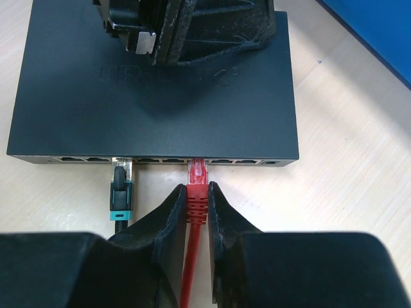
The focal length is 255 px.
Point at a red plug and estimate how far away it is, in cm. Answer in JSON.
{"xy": [197, 175], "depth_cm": 14.4}
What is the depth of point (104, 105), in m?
0.140
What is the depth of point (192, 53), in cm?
12.0
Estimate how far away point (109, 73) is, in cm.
14.4
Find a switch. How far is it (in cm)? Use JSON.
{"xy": [161, 109], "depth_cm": 14.2}
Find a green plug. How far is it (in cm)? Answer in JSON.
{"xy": [120, 193], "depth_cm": 13.7}
